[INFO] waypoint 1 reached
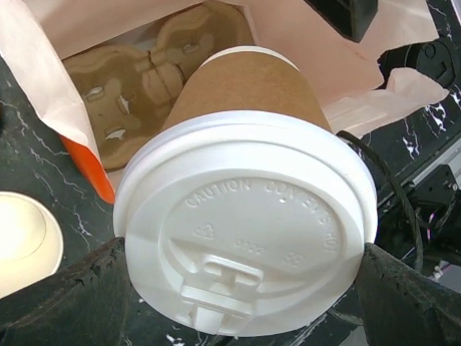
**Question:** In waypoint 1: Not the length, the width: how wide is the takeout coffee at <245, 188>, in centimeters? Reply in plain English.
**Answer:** Around 8.1cm, I'd say.

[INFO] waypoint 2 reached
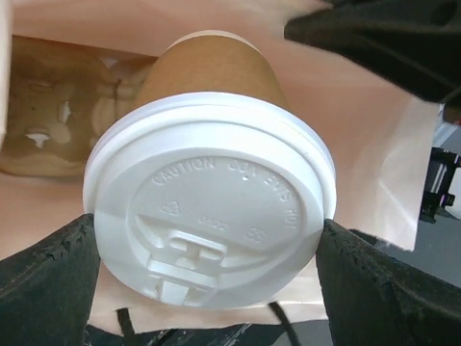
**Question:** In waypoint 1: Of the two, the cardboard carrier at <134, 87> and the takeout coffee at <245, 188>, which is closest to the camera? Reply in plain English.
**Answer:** The takeout coffee, I think.

